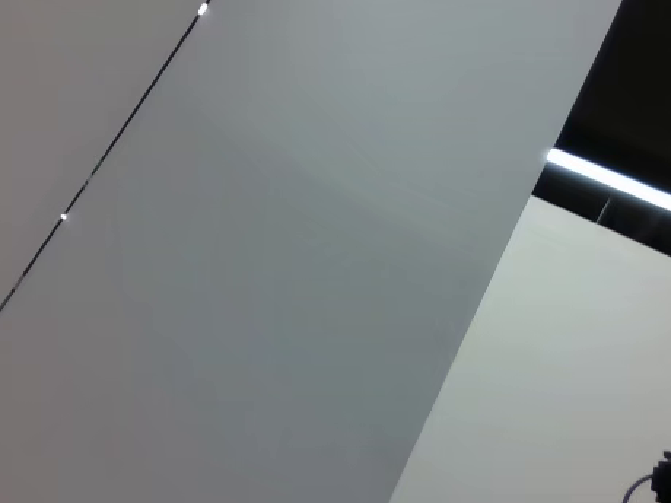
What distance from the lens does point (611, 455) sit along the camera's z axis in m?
2.621

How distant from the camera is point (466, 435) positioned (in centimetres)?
256.3

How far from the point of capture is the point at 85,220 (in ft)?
2.847

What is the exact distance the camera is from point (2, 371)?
81.0 cm

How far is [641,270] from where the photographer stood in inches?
114.61

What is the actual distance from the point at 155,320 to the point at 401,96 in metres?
0.353

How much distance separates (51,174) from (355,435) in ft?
1.219

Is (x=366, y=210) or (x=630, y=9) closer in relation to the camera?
(x=366, y=210)

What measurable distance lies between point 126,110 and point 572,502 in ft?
6.764

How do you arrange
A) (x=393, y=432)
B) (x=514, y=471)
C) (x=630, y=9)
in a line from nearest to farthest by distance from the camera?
(x=393, y=432) → (x=514, y=471) → (x=630, y=9)

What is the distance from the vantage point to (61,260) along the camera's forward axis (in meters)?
0.852

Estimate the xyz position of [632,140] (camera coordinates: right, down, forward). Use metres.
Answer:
(1.135, -0.426, 3.513)

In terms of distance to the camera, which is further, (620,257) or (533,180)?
(620,257)

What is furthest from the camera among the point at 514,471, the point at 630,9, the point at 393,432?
the point at 630,9

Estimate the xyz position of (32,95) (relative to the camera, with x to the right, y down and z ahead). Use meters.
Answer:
(-0.247, -0.128, 0.716)

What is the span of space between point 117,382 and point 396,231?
1.021 feet

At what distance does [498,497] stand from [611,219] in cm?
142.4

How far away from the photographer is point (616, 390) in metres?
2.702

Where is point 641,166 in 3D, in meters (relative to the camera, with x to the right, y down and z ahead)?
(1.200, -0.334, 3.609)

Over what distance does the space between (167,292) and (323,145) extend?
0.225 metres

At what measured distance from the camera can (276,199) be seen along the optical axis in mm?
899

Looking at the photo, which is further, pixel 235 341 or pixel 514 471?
pixel 514 471

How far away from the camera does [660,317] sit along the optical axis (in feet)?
9.326
